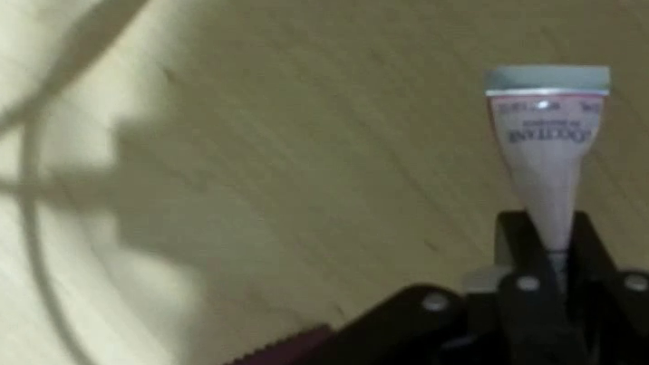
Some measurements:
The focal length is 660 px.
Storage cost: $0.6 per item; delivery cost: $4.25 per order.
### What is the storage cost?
The storage cost is $0.6 per item.

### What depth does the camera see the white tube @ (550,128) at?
145 millimeters.

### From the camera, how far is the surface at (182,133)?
211 millimeters.

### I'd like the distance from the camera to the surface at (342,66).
194 millimeters.

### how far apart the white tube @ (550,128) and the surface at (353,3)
72 millimeters.

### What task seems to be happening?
The gripper seems to be picking up or moving an item it has grasped.

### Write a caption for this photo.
A robot gripper holds a small cosmetic tube above a pale wooden surface.

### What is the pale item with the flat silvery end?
It is a small squeezable L'Occitane tube.

